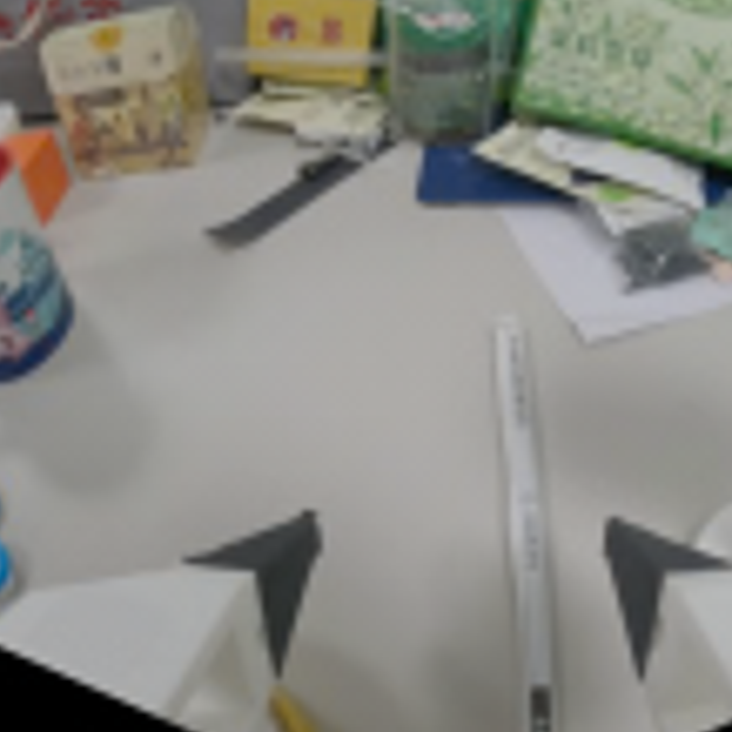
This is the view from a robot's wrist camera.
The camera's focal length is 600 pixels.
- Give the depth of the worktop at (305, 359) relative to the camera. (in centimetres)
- About 26.3 centimetres.
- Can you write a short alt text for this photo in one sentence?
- An open gripper reaches over a pale table with a long white stick on it and assorted packets and containers around the back.
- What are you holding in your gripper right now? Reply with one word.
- Nothing
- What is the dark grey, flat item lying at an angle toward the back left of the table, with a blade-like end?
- A dark grey strip, possibly a knife
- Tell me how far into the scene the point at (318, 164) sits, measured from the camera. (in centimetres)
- About 35.5 centimetres.
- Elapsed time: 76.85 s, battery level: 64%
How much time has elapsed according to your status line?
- The elapsed time is 76.85 s.
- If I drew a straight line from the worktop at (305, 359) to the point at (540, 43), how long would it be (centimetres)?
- About 24.2 centimetres.
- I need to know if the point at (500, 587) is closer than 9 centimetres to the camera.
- No.
